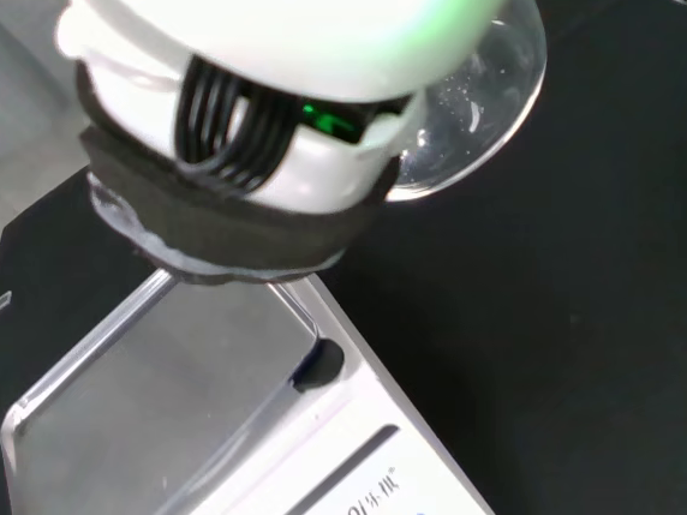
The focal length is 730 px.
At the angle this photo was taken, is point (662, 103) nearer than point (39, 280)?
Yes

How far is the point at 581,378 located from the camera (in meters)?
0.336

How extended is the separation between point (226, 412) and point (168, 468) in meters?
0.039

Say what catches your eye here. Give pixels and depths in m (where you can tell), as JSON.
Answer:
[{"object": "balance", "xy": [191, 445], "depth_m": 0.368}, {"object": "beaker", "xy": [484, 91]}]

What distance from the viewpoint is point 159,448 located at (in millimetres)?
380

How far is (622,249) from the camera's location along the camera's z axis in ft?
1.189

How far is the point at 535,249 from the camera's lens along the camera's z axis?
0.393 meters

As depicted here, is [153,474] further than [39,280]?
No

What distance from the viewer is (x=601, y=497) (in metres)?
0.302

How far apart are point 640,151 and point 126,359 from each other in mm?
316

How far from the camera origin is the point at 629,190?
37.9 centimetres

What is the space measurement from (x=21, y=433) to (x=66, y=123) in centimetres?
74.5

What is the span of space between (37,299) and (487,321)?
18.95 inches

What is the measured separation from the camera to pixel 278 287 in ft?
1.318

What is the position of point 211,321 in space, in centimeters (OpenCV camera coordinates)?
(-7.5, 3.7, 42.1)

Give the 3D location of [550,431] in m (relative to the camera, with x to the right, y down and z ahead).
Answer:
(0.094, 0.079, 0.330)

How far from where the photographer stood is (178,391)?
1.312 ft

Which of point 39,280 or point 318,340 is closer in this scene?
point 318,340
